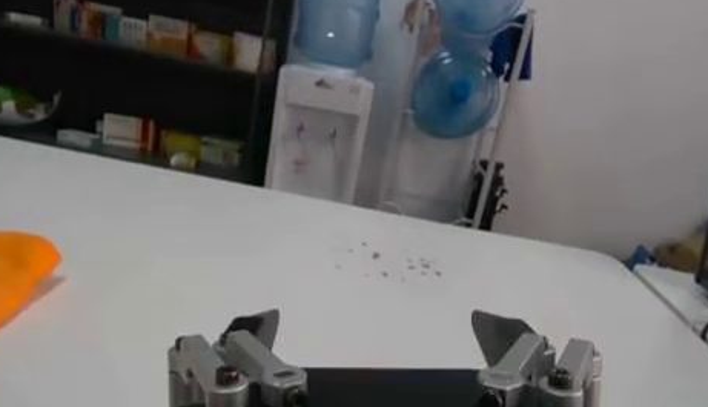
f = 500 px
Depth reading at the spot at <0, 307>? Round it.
About 34 cm.
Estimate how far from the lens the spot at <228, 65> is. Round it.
About 167 cm.
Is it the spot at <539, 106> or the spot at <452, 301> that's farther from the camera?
The spot at <539, 106>.
